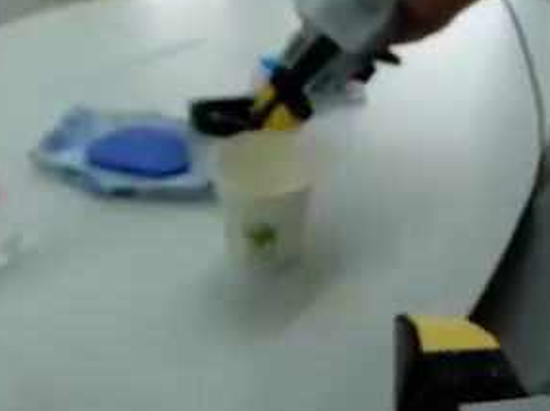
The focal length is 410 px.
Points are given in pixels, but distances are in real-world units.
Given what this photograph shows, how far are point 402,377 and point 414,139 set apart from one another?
1.250 ft

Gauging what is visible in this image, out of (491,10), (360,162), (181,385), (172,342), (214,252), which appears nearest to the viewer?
(181,385)

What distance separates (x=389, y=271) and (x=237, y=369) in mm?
135

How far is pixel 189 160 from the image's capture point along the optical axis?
0.38 metres

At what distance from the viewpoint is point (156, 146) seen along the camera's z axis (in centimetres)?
39.0

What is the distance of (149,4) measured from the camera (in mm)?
881

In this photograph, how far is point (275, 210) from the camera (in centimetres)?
25.0

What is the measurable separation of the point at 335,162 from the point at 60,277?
0.27 m

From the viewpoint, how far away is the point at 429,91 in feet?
1.78

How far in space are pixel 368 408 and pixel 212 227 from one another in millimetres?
187

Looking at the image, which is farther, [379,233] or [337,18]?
[379,233]

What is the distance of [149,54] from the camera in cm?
61.8

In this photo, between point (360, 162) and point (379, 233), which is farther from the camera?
point (360, 162)

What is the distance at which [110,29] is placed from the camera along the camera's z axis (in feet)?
2.41

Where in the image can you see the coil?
(224, 114)

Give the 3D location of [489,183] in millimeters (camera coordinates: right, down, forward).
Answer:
(227, -15, 386)

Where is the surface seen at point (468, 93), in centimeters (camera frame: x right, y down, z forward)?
(29.6, -15.2, 54.4)

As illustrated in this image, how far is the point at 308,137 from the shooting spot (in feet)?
1.43
